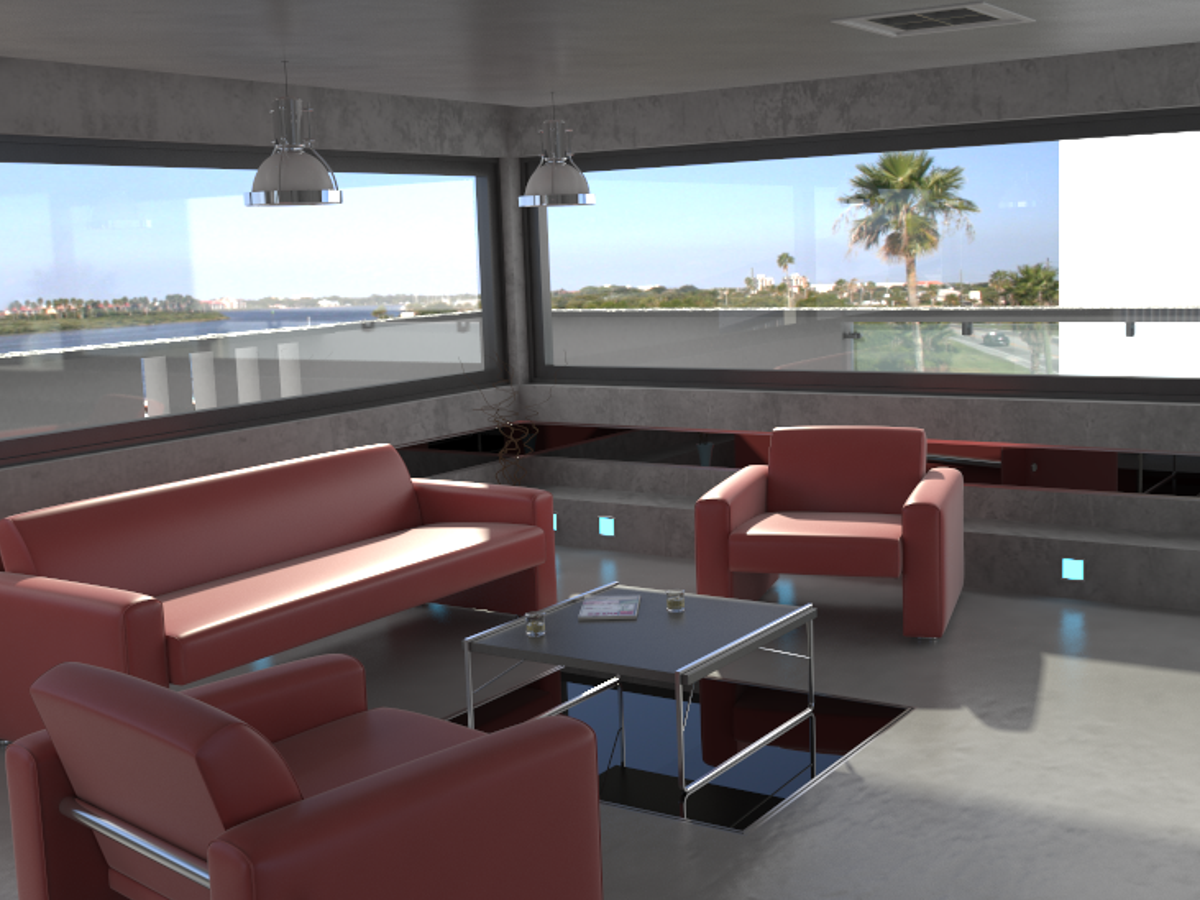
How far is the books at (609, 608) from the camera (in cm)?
585.8
